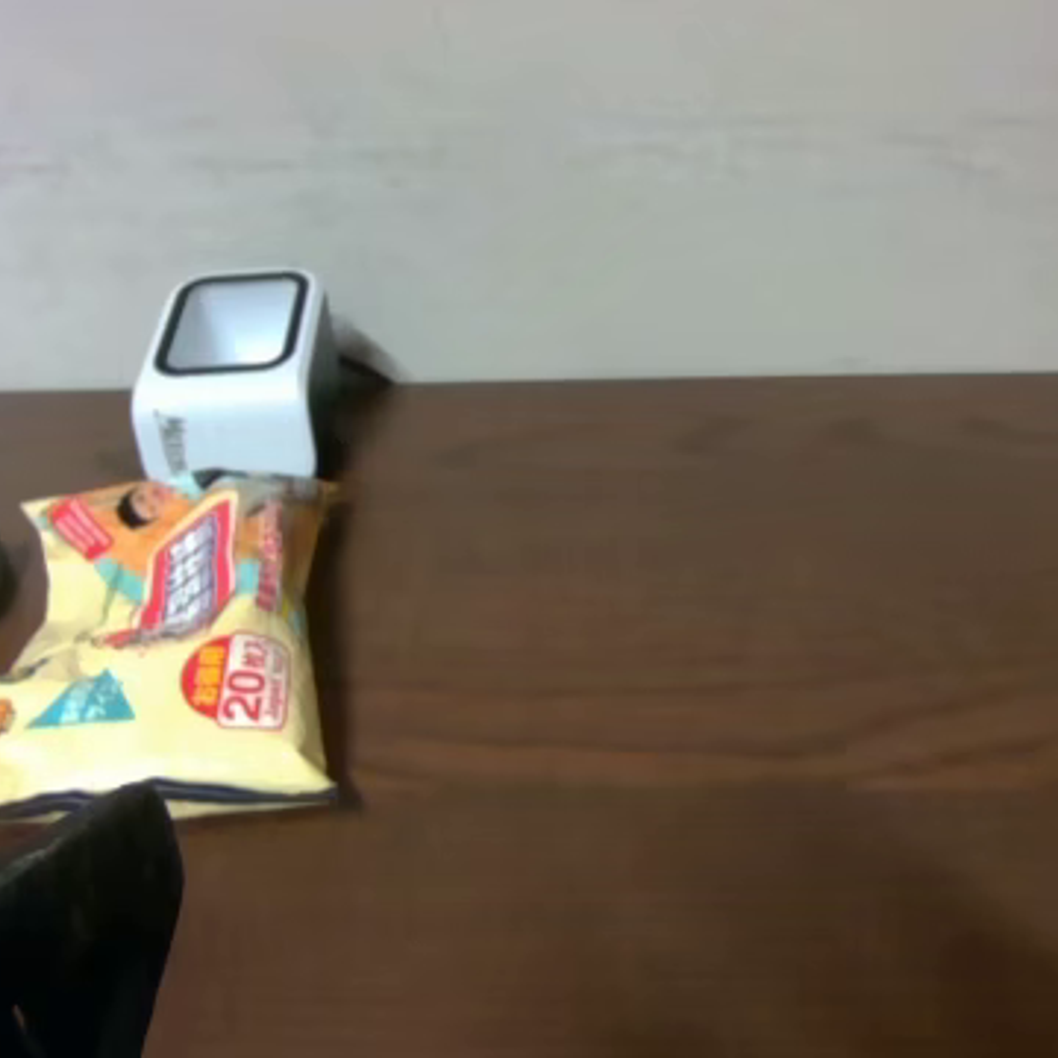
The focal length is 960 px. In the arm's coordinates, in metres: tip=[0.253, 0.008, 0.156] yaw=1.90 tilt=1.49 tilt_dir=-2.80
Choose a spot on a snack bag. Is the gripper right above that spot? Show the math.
Snack bag: at (151, 692)
Where the gripper would land: below the picture
Error right in the picture ~ -0.164 m
Error up in the picture ~ 0.168 m
Picture right, in the arm's axes = (cos(yaw), sin(yaw)) = (cos(1.90), sin(1.90)) = (-0.323, 0.946)
Picture up, in the arm's axes = (-sin(yaw), cos(yaw)) = (-0.946, -0.323)
Move = error right * picture right + error up * picture up = -0.164 * (-0.323, 0.946) + 0.168 * (-0.946, -0.323) = (-0.106, -0.209) m
Target = tip + move = (0.253, 0.008) + (-0.106, -0.209) = (0.147, -0.201) m
Distance to move = sqrt((-0.106)**2 + (-0.209)**2) = 0.234 m
Lined up (within 0.02 m)? 0.234 >= 0.02, so no
